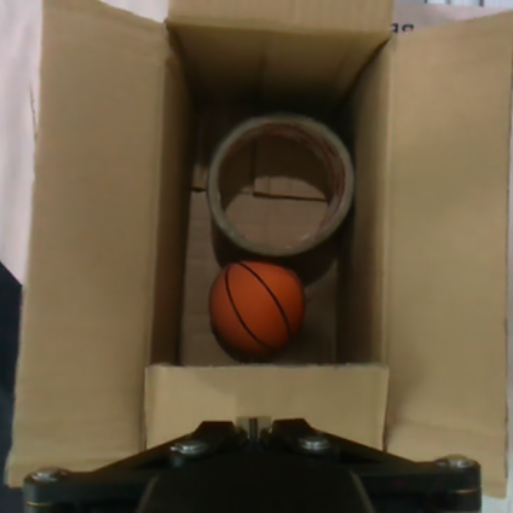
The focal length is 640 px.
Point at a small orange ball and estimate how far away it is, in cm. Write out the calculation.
Pixel: (258, 291)
Edge pixels: (210, 311), (304, 311)
Apparent size = 304 − 210 = 94 px
Actual size ≈ 5.7 cm
Depth = focal length × actual size ÷ apparent size = 640 × 5.7 ÷ 94 = 38.8 cm
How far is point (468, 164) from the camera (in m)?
0.279
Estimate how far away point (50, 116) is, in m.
0.267
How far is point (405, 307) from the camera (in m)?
0.286
